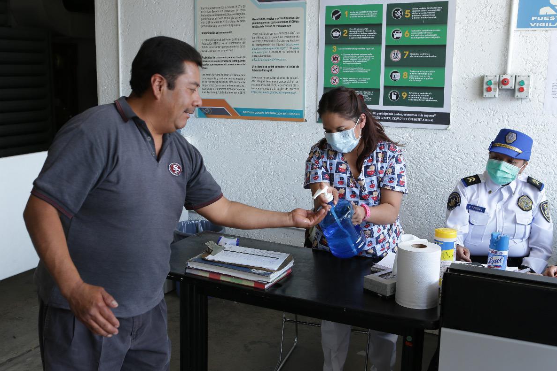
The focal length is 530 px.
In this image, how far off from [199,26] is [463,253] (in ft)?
7.74

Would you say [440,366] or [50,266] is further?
[440,366]

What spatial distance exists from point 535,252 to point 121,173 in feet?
6.47

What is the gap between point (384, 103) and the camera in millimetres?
3194

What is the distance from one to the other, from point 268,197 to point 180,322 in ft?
5.10

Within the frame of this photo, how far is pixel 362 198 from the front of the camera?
2398 millimetres

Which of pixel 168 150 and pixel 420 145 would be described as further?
pixel 420 145

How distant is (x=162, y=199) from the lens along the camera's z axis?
164 centimetres

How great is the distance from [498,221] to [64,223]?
6.49ft

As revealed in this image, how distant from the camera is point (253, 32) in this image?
11.6 feet

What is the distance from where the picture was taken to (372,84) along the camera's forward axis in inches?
126

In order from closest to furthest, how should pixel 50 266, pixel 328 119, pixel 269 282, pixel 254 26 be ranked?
pixel 50 266 < pixel 269 282 < pixel 328 119 < pixel 254 26

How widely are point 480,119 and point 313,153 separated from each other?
3.52ft

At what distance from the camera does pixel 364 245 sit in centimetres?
240

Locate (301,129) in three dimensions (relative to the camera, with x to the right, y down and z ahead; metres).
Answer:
(0.15, -0.37, 3.48)

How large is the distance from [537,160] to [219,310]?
2.18 metres

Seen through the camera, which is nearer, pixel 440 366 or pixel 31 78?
pixel 440 366

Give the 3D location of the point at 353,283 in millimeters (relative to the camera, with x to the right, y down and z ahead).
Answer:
(284, 370, 2004)

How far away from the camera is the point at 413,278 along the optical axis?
173 centimetres

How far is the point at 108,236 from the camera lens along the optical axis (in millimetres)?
1546

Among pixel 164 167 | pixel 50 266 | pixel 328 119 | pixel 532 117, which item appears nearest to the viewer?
pixel 50 266

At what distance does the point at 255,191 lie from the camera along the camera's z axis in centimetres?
372

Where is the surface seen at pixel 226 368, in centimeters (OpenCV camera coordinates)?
(-28, 100, 289)
